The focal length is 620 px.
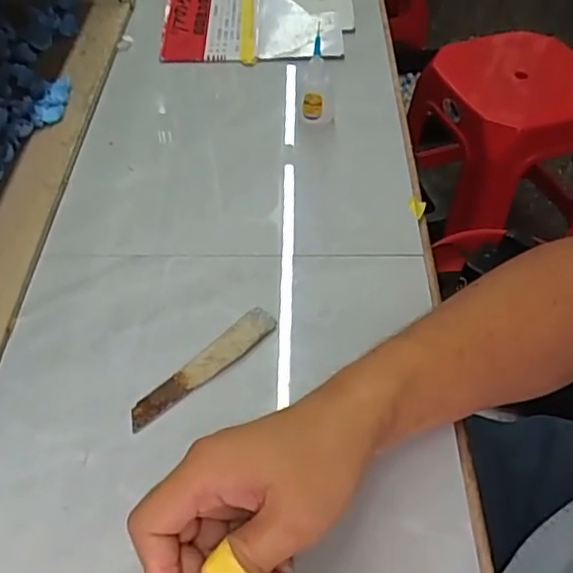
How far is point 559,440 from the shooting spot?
1.880ft

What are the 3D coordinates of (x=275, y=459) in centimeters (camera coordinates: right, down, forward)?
(-0.5, 8.4, 31.2)

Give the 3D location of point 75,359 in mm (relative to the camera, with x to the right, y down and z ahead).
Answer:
(-147, 50, 441)

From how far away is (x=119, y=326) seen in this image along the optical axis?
0.46 m

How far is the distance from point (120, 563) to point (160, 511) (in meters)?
0.07

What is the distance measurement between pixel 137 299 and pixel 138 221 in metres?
0.08

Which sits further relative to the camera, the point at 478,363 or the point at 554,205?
the point at 554,205

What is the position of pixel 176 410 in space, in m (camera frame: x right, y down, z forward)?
(-0.071, 0.080, 0.410)

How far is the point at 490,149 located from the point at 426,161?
40.9 centimetres

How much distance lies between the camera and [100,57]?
64.3 centimetres

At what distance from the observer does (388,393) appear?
1.111 ft

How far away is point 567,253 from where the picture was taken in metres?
0.41

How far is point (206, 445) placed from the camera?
0.32 meters

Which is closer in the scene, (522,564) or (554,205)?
(522,564)

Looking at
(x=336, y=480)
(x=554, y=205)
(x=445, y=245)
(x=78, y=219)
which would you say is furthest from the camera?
(x=554, y=205)

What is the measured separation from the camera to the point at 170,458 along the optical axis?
39.0cm

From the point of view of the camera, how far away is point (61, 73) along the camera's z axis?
0.61 m

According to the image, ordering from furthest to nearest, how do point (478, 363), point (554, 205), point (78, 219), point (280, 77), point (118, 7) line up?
1. point (554, 205)
2. point (118, 7)
3. point (280, 77)
4. point (78, 219)
5. point (478, 363)

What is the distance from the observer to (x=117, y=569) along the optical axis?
13.81 inches

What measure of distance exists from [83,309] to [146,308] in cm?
4.7

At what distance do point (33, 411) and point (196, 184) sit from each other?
232 mm

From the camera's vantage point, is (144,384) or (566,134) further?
(566,134)

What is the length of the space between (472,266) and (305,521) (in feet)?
1.86
